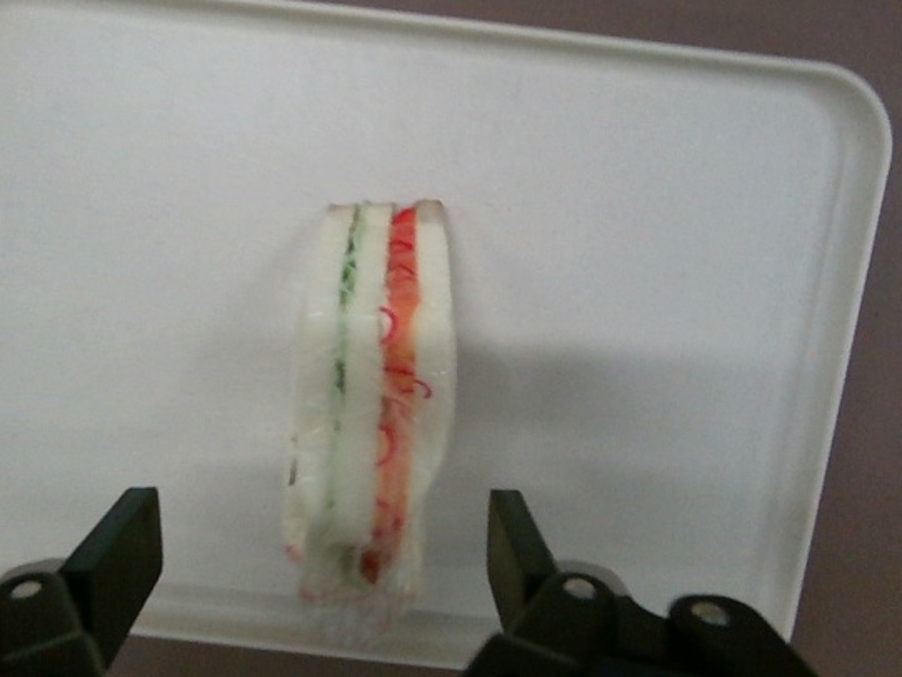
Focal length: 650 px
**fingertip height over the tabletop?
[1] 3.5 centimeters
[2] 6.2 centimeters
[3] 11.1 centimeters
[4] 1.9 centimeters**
3

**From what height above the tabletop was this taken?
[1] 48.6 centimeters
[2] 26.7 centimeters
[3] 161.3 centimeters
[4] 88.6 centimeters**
2

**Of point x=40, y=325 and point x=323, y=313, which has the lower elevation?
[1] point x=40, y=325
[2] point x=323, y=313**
1

